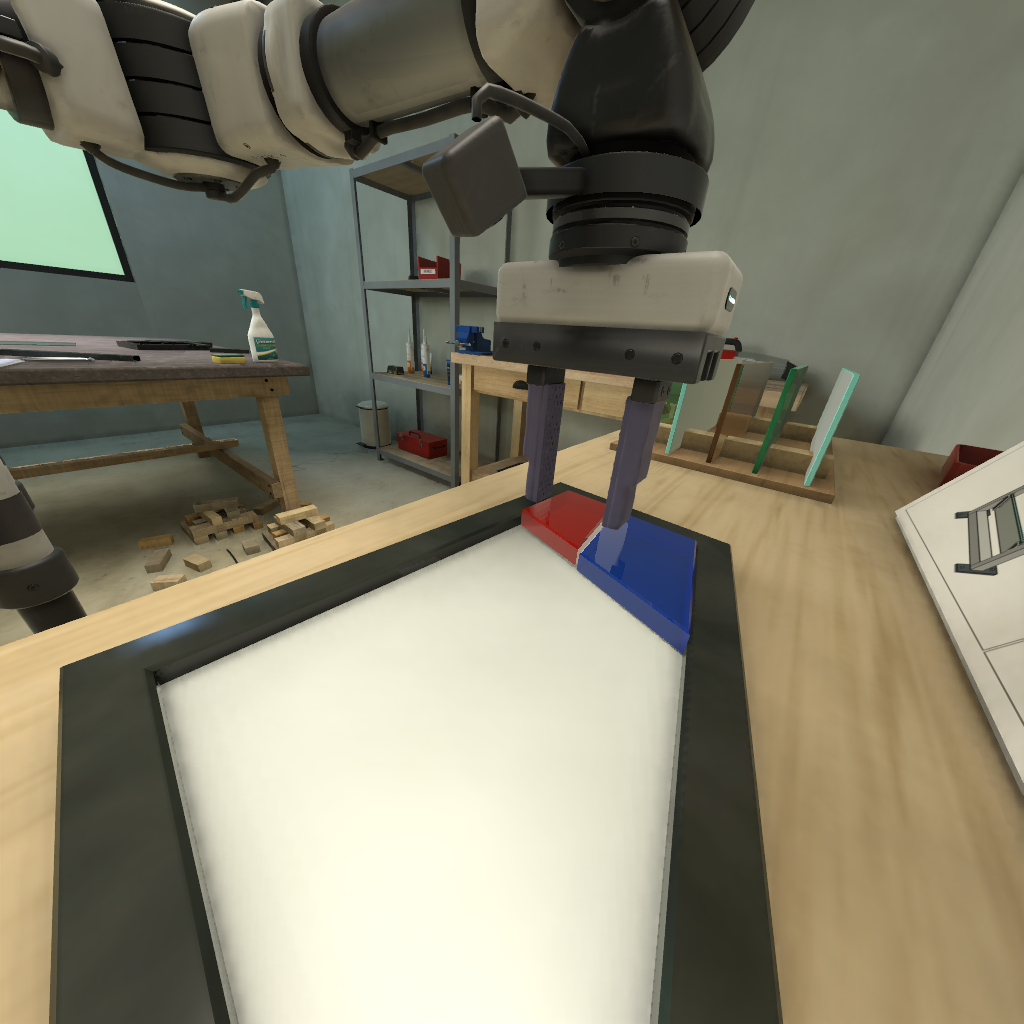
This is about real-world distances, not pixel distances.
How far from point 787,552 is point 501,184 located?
0.866 ft

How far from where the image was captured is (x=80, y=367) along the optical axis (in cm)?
111.7

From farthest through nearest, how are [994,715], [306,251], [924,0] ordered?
1. [306,251]
2. [924,0]
3. [994,715]

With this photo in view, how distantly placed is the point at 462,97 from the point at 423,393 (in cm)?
300.7

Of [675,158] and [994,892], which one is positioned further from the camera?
[675,158]

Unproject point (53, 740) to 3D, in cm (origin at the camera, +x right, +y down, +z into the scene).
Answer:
(-13.8, 6.9, 10.9)

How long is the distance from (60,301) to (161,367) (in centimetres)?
265.3

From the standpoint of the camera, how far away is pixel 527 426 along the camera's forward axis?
22.5 centimetres

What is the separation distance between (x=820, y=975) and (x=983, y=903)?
0.172 feet

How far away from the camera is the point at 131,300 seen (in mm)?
2863

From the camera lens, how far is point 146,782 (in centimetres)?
8.7

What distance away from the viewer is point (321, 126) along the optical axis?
0.778ft

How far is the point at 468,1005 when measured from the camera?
6.6cm

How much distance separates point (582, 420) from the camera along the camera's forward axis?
2.207 meters

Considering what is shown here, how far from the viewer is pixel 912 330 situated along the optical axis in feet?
4.273

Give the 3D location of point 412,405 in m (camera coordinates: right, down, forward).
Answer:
(-0.867, -0.928, 3.162)

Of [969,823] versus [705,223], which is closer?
[969,823]

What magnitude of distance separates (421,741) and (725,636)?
0.120 m

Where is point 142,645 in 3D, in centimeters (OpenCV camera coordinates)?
(-12.5, 4.5, 12.3)

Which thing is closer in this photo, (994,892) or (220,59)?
(994,892)

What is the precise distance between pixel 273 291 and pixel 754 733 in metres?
4.748

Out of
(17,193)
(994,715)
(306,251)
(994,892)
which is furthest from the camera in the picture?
(306,251)

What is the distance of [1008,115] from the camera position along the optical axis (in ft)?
3.499
